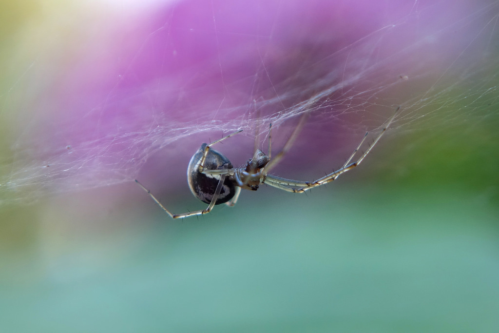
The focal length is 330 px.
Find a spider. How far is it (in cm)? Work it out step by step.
Location: (251, 174)
Edge pixels: (145, 190), (391, 123)
Size in pixels = sqrt((391 - 145)^2 + (190 - 123)^2) = 255 px
Real size ≈ 1.9 cm
Distance = focal length * real size / size in pixels = 330 * 1.9 / 255 = 2.5 cm
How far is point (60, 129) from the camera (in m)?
0.026
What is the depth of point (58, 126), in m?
0.026
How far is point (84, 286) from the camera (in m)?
0.034
